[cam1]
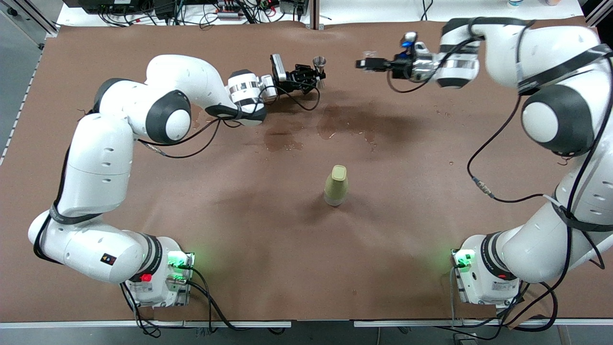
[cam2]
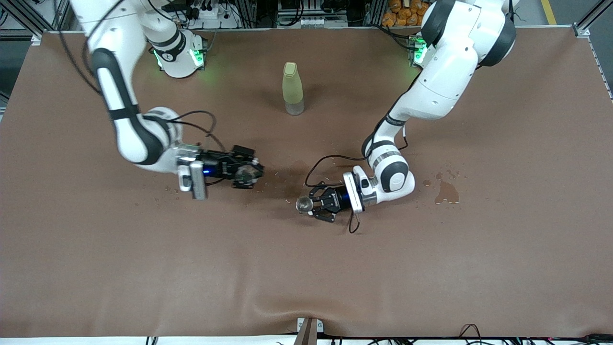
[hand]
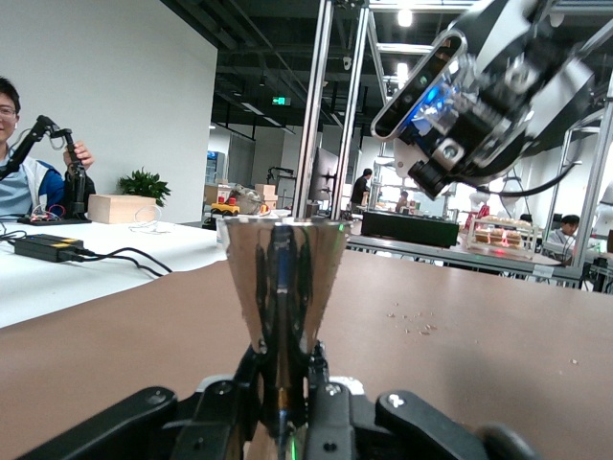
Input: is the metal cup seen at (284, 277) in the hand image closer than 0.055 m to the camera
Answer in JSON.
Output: {"value": false}
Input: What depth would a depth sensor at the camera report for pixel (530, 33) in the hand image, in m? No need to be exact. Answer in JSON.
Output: {"value_m": 0.26}
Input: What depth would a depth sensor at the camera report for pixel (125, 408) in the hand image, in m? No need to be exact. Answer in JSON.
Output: {"value_m": 0.11}
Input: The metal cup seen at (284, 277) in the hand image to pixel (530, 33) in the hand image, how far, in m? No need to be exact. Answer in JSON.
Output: {"value_m": 0.27}
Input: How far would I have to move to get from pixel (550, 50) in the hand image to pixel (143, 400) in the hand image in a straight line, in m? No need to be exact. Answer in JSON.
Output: {"value_m": 0.32}
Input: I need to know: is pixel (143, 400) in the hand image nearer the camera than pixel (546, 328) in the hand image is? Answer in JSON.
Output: {"value": true}
